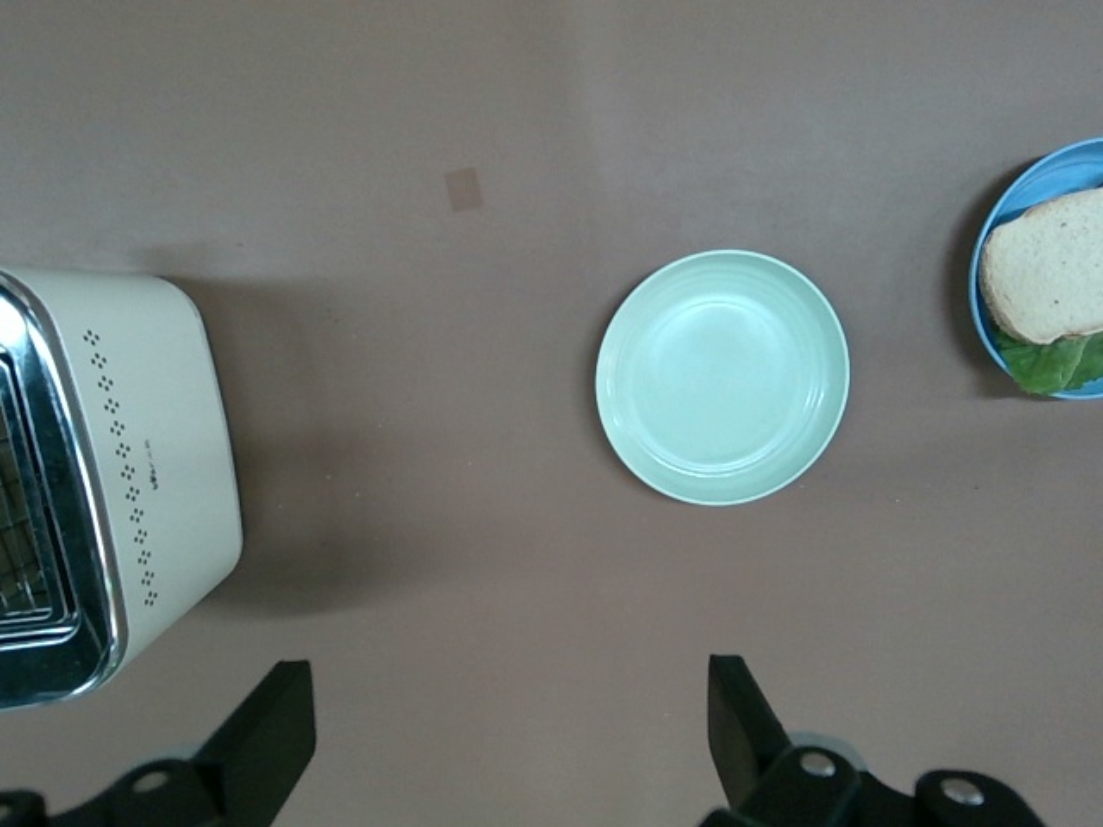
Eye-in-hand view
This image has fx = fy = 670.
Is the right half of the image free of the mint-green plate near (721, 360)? no
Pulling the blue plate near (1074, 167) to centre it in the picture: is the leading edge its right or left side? left
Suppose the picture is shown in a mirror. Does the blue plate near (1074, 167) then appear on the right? no
